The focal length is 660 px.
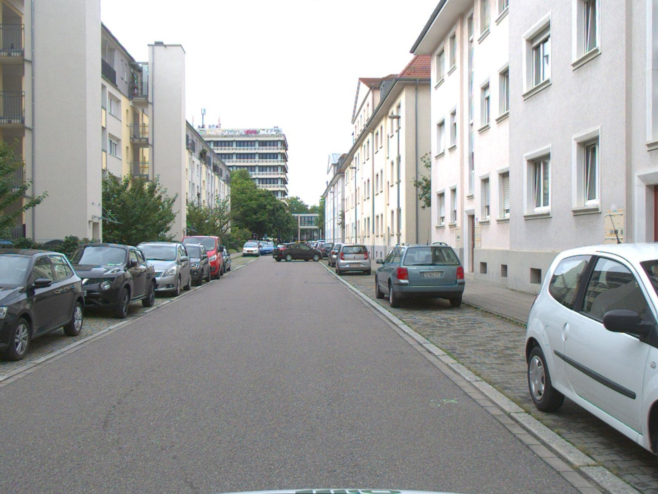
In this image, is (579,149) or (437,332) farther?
(579,149)

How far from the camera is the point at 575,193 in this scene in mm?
14943

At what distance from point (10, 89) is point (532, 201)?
25.1 meters

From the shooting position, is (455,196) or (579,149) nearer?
(579,149)

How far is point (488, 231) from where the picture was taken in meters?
22.9

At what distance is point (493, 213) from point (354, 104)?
44.7 m

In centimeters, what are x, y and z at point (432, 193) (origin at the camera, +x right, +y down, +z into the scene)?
(496, -243, 3181)

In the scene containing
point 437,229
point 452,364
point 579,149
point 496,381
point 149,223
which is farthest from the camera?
point 149,223

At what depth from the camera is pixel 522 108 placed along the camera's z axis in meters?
18.2

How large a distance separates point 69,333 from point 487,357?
7172 millimetres

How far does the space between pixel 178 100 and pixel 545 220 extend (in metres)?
40.8

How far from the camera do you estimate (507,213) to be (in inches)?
849

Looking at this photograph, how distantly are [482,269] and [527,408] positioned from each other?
58.3 ft

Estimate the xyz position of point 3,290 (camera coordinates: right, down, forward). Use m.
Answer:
(-4.64, 0.59, 9.36)

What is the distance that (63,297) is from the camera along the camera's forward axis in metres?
10.7

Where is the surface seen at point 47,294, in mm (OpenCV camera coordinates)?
(-4377, 700, 10236)

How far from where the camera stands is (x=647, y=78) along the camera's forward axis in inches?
477

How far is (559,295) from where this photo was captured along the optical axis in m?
6.12

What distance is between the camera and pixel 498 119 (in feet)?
70.9

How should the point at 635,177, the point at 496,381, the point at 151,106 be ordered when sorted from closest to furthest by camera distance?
the point at 496,381
the point at 635,177
the point at 151,106

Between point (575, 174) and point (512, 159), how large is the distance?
4.37 meters

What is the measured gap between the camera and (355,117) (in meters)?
64.5
